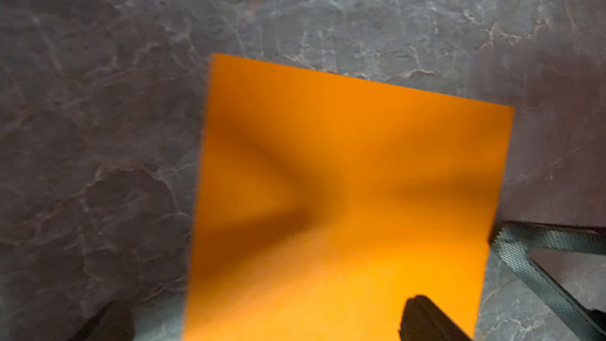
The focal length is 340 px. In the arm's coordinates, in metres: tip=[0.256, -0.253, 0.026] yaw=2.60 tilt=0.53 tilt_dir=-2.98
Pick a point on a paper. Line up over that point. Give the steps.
Paper: at (349, 184)
Going straight down, the gripper lands at: (244, 277)
Offset right in the image ≈ 0.041 m
Offset up in the image ≈ 0.025 m
Image right, in the arm's axes = (cos(yaw), sin(yaw)) = (cos(2.60), sin(2.60)) = (-0.857, 0.516)
Image up, in the arm's axes = (-sin(yaw), cos(yaw)) = (-0.516, -0.857)
Move = offset right · image right + offset up · image up = 0.041 · (-0.857, 0.516) + 0.025 · (-0.516, -0.857) = (-0.048, 0.000) m
Goal = tip + move = (0.256, -0.253) + (-0.048, 0.000) = (0.208, -0.253) m
Distance to move = √((-0.048)² + 0.000²) = 0.048 m
Lined up before moving (within 0.02 m)? 0.048 ≥ 0.02, so no
